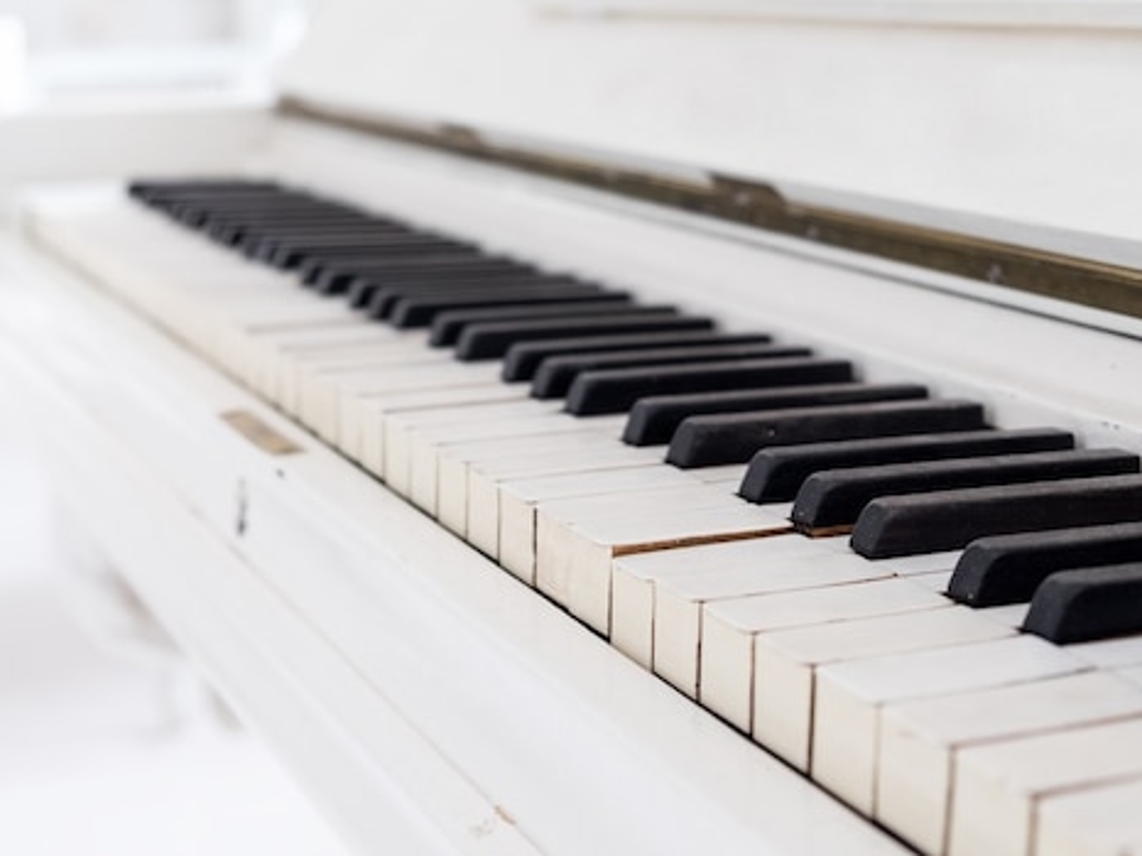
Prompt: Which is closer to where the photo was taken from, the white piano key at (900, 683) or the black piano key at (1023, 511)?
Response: the white piano key

